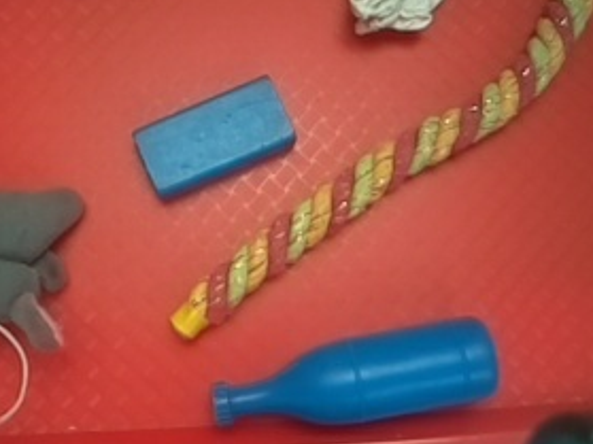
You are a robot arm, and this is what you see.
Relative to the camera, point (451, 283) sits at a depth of 12 inches.
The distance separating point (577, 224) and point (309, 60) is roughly 5 inches.
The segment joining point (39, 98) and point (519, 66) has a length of 8 inches.
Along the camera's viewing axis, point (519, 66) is 12 inches out.
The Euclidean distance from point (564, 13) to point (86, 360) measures 10 inches.
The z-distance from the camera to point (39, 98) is 12 inches.
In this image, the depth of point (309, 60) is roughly 12 inches.
